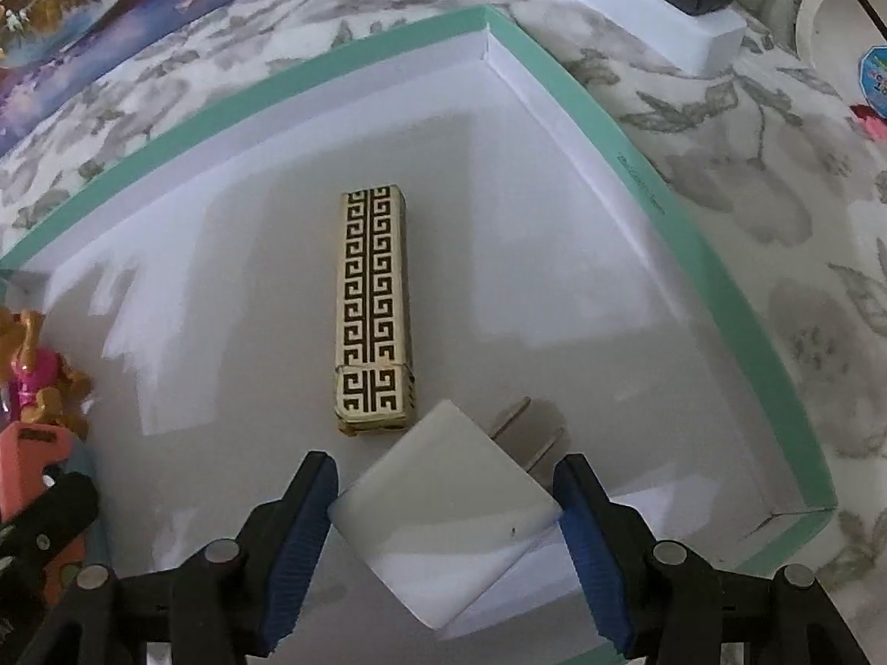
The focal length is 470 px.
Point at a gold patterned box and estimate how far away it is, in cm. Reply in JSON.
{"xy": [375, 384], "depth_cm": 12.6}
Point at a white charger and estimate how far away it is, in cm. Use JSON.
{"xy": [446, 510], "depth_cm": 10.0}
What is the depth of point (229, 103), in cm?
17.0
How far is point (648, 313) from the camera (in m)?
0.140
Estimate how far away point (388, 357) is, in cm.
12.9
